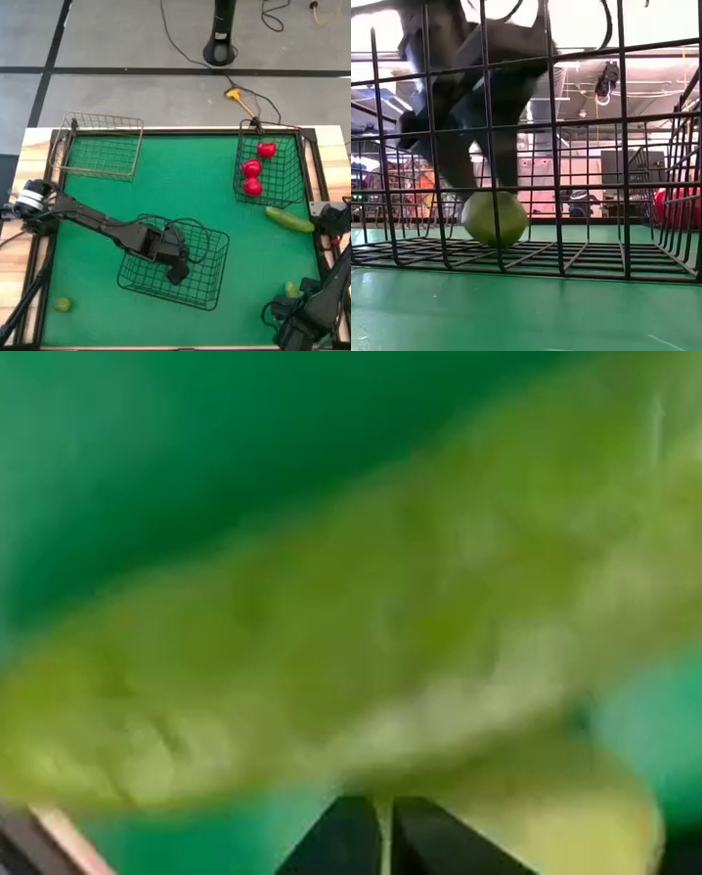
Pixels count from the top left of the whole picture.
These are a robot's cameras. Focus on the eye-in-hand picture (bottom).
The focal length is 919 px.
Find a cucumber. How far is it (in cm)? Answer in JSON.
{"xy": [574, 546], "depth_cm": 12.4}
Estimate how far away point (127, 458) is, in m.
0.15
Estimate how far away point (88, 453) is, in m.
0.15
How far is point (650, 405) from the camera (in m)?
0.12
